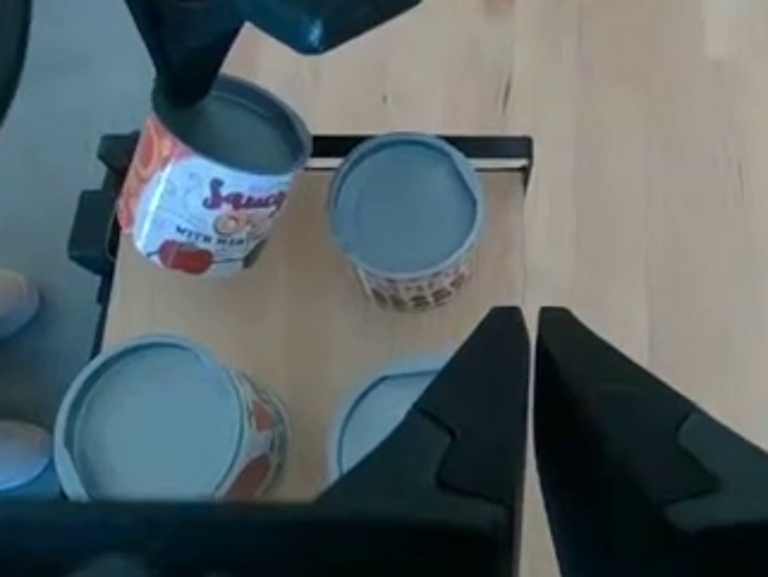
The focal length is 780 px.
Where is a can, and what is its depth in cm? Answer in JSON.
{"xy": [223, 149], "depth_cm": 31.3}
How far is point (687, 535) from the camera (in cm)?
5.2
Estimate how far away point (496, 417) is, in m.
0.071
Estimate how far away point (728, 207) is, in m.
0.531
